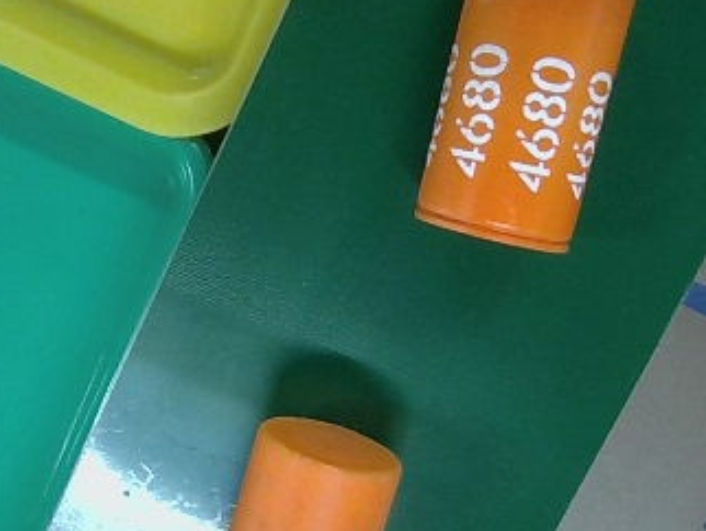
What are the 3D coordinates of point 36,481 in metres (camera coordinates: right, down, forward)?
(-0.126, 0.086, 0.408)

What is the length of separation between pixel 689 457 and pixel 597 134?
16.7 cm

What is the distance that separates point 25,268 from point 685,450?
266 mm

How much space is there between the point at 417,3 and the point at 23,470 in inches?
9.46

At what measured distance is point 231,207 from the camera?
1.053 ft

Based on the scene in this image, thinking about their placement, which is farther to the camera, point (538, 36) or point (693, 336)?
point (693, 336)

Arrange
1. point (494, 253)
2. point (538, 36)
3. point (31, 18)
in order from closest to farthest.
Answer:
1. point (538, 36)
2. point (494, 253)
3. point (31, 18)

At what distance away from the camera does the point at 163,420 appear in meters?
0.330

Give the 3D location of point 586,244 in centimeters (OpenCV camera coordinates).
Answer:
(7.2, -0.6, 31.4)

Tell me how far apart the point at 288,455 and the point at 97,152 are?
15.4 cm

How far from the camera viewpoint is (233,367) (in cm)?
32.7

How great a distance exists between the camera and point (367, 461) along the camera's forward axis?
0.996ft

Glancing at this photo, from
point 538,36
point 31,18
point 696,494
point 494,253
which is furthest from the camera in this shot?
point 696,494

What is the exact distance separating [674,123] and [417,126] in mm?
78

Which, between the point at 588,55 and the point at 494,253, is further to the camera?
the point at 494,253

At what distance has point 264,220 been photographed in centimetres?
32.1

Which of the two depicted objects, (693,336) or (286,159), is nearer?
(286,159)

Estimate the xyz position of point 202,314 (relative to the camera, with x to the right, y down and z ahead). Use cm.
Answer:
(-4.8, 1.6, 32.5)

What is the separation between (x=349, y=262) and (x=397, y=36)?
70 millimetres

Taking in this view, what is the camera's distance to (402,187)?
1.040ft

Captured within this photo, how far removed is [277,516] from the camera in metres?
0.298

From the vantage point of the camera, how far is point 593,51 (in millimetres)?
275

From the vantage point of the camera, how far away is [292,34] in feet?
1.032
